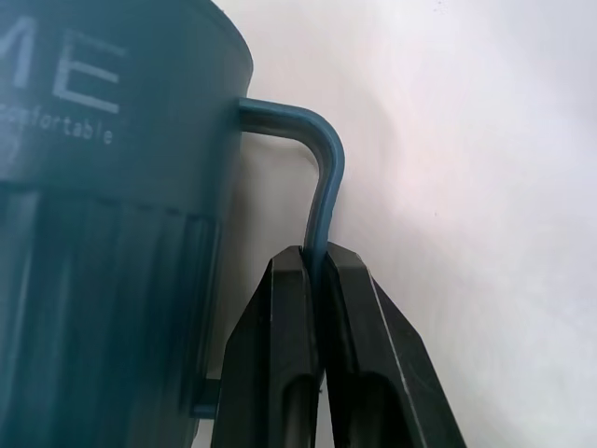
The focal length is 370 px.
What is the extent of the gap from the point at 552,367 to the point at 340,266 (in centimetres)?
7.4

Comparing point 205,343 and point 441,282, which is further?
point 441,282

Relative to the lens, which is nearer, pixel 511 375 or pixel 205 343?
pixel 205 343

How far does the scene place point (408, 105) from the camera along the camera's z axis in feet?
0.373

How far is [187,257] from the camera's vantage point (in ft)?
0.233

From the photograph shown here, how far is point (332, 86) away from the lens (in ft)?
0.383

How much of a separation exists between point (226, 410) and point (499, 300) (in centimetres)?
8.4

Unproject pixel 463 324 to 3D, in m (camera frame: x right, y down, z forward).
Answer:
(0.049, 0.029, 0.105)

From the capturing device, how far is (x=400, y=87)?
11.5 cm

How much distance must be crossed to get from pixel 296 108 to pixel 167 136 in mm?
31

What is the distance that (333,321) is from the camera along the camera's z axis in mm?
68

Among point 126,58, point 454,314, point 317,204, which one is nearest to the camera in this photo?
point 126,58

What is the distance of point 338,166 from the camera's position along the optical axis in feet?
0.281

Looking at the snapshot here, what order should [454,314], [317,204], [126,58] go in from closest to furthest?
[126,58] → [317,204] → [454,314]

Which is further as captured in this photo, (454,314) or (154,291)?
(454,314)

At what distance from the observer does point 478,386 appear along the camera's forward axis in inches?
4.03

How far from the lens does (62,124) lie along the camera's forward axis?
0.190 ft

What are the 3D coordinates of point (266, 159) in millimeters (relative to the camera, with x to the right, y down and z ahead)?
(-9, -20, 114)

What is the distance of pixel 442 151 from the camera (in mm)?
110

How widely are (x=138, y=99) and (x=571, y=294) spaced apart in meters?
0.119

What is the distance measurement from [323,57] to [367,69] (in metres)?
0.015

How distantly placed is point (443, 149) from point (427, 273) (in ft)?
0.123

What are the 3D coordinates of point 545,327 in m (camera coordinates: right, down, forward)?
(0.071, 0.029, 0.102)
